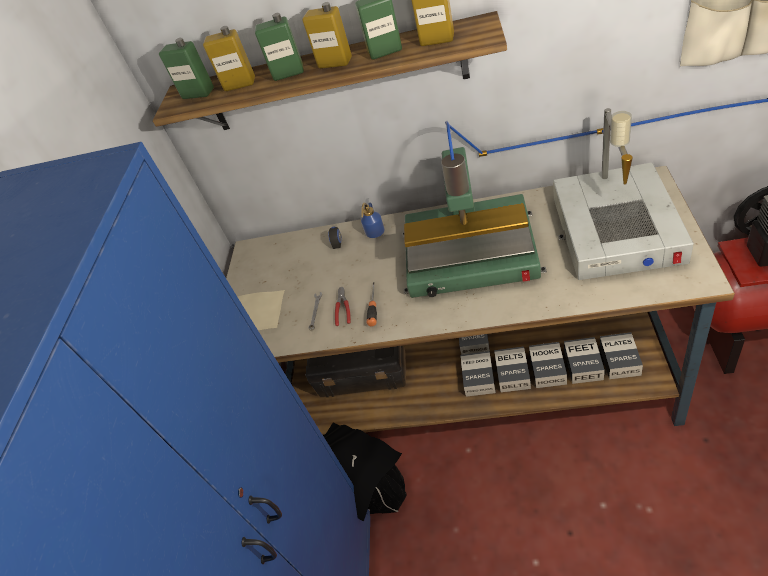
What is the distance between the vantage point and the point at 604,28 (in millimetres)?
1863

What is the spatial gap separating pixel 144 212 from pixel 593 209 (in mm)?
1458

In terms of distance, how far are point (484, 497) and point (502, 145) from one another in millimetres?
1359

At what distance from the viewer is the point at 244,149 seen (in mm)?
2197

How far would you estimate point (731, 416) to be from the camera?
2.340 meters

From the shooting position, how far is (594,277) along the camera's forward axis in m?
1.906

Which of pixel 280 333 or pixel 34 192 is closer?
pixel 34 192

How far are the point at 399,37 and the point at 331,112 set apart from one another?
1.363ft

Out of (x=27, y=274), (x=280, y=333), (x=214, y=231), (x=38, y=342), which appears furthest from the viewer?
(x=214, y=231)

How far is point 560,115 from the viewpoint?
2087 mm

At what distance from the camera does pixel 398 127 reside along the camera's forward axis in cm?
212.6

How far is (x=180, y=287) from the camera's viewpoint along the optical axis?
1185 millimetres

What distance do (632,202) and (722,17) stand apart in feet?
1.944

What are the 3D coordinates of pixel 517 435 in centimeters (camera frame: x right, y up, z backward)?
(55.9, -61.7, -249.4)

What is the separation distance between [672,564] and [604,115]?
5.032 feet

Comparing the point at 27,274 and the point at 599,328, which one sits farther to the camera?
the point at 599,328

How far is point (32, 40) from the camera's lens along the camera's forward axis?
1.533m

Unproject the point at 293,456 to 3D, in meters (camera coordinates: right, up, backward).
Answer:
(-0.250, -0.466, -1.649)

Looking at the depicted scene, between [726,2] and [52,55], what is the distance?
1.946 m

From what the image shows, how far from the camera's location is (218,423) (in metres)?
1.253

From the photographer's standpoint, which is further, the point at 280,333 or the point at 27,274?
the point at 280,333

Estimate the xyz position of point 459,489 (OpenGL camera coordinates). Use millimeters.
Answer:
(304, -810, -2395)

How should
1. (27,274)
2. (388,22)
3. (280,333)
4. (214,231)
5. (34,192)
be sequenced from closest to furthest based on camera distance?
(27,274) < (34,192) < (388,22) < (280,333) < (214,231)
